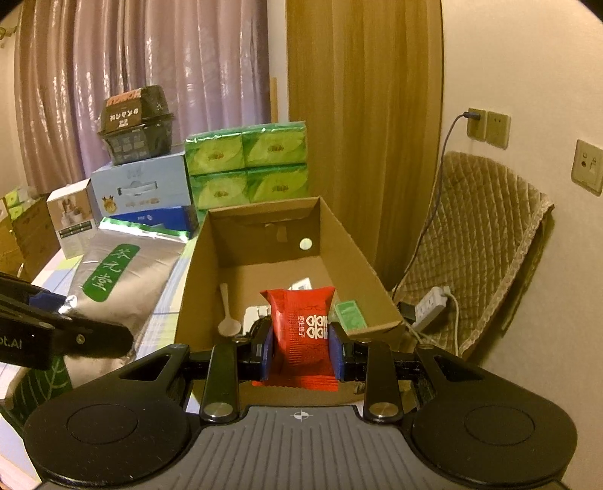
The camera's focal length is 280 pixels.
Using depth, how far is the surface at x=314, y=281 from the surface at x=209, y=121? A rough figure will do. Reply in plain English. It comes to 1325 millimeters.
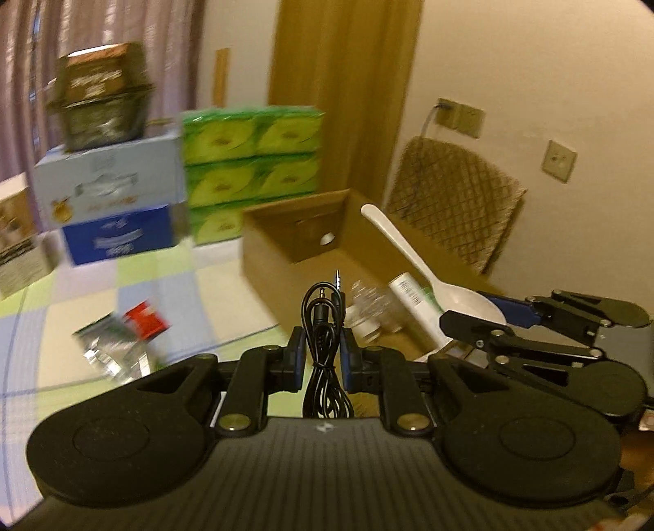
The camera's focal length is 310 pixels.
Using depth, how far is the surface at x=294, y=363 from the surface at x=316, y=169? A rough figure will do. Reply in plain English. It comes to 541 millimeters.
